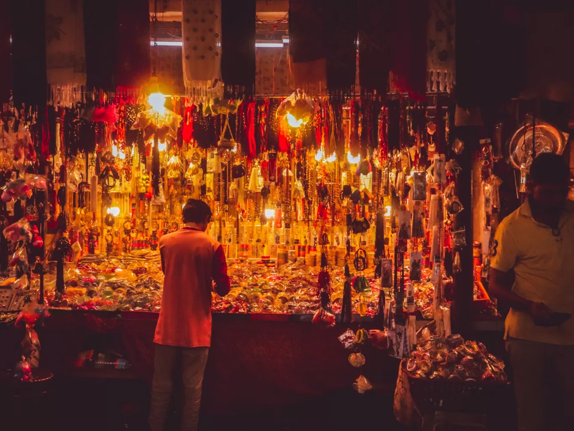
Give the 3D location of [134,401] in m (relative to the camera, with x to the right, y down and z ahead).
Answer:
(-1.11, 1.36, 3.55)

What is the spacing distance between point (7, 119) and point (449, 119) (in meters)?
3.10

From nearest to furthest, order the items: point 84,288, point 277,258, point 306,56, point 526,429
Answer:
point 526,429
point 306,56
point 84,288
point 277,258

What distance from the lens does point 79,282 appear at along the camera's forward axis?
4.41 metres

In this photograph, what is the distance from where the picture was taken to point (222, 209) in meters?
5.14

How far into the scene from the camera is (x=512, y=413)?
127 inches

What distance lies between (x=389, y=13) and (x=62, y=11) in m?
1.88

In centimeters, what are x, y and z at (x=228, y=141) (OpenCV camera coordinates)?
(-44, -55, 364)

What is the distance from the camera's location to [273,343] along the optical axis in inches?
140

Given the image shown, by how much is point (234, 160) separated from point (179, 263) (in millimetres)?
1830

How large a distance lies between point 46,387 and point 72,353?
1.38 ft

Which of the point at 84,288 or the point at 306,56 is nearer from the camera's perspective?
the point at 306,56

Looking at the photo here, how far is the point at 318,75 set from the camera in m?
2.75

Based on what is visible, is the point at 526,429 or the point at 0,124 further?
the point at 0,124

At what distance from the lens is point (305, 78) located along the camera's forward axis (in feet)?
9.07

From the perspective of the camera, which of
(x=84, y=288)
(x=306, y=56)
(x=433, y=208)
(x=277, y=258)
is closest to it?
(x=306, y=56)

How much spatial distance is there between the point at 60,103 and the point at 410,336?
2.67 m

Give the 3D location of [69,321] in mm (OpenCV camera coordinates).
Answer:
(-1641, 799, 3666)

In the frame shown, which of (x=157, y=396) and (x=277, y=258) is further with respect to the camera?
(x=277, y=258)

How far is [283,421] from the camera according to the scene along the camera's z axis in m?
3.50

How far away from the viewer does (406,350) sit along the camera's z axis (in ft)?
10.3

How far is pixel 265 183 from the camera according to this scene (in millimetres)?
4574

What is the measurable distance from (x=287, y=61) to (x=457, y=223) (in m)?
2.62
